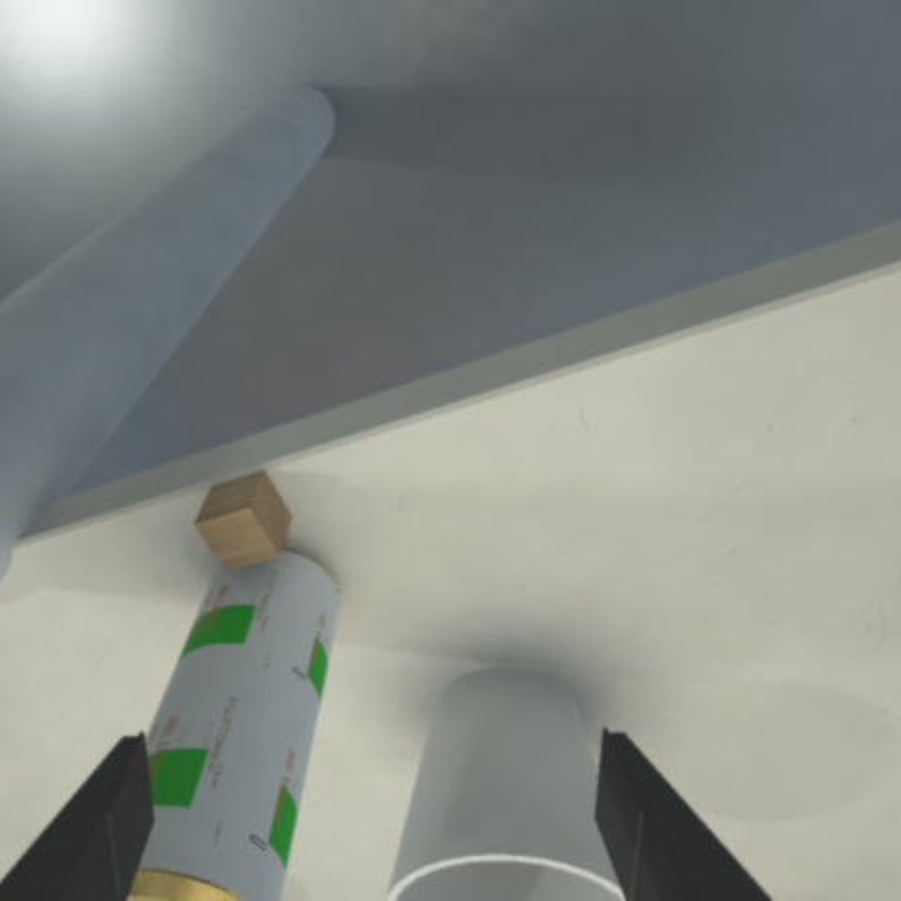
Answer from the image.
Check the wrist cam and decide if the hand goes up or down to aim at the cup.
down
Say the move that gets the fingers lined up with the point at (736,350). Use inches.
right by 4.4, up by 1.7
my fingertips and the cube: how far apart, in inches? Leave out the unit.
6.1
How far left or right of the fingertips is the point at (475,868), in inches?
right by 1.8
At what distance from the camera does the point at (736,350) appear, in inches? Leave out the unit.
9.2
Need the left-right offset of the cup wrt the fingertips. Use inches.
right by 1.8
What is the projected distance from the fingertips to the cup along the approach direction, in inches? Leave out the unit.
4.6
How much do I need to move up or down, in my own frame, to center the gripper on the point at (475,868), in inches?
down by 6.9
